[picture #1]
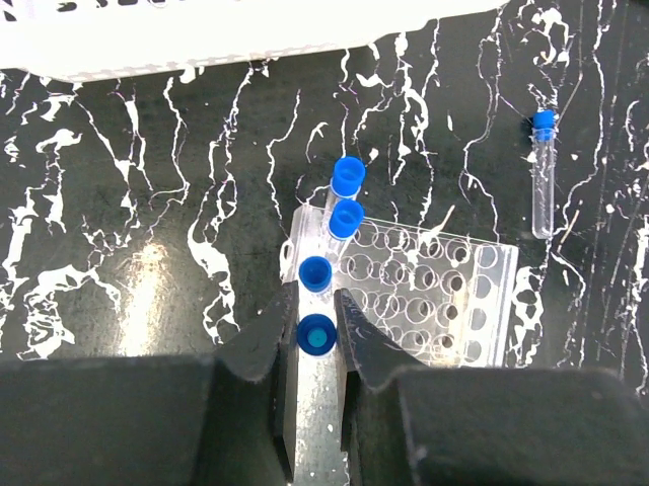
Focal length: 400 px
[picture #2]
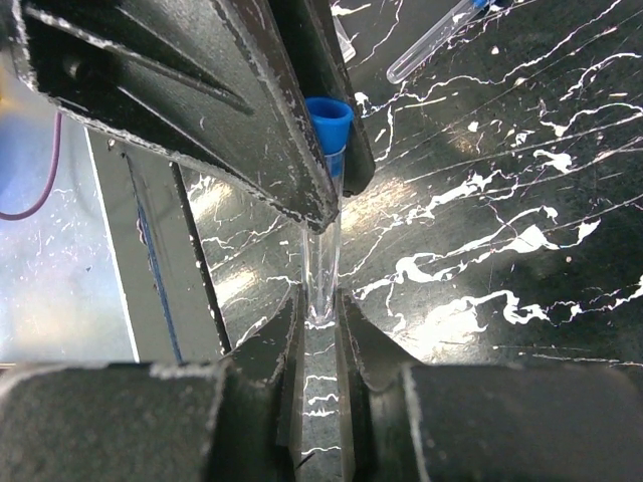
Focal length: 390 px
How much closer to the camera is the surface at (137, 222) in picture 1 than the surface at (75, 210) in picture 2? 27.1 cm
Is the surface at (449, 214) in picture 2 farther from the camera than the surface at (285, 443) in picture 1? yes
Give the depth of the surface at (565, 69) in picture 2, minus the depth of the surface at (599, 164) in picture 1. -6.6 cm
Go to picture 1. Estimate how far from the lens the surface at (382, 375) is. about 7.1 cm
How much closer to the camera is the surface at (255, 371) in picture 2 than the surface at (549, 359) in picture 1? 20.7 cm
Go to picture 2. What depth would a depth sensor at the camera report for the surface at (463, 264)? about 25.0 cm
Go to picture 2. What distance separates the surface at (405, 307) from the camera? about 26.8 cm
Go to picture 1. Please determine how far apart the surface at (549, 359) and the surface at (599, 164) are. about 15.0 cm
